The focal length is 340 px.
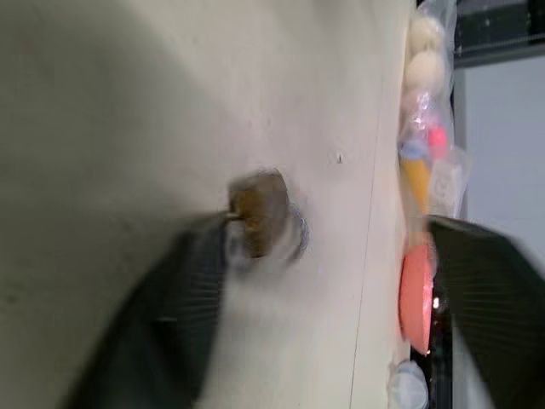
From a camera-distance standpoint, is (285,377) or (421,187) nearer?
(285,377)

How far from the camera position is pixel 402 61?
40.3 cm

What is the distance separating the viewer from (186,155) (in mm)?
93

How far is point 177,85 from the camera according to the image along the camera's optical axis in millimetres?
90

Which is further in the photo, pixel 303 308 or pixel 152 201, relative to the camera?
pixel 303 308

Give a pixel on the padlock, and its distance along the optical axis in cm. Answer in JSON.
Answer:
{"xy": [260, 214], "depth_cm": 10.1}

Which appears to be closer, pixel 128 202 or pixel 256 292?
pixel 128 202

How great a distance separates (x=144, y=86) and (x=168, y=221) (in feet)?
0.111

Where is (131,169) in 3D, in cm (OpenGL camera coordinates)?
(-3.2, 0.8, -7.8)

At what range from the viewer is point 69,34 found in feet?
0.217

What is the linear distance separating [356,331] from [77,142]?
0.239 m

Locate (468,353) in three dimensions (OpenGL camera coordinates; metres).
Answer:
(0.046, -0.034, -0.076)

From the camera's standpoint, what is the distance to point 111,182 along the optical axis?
74 millimetres

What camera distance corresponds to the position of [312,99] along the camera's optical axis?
6.54 inches

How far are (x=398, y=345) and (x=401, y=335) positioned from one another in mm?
19

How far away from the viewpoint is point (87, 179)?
69mm

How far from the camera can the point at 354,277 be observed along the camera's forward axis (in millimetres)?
243
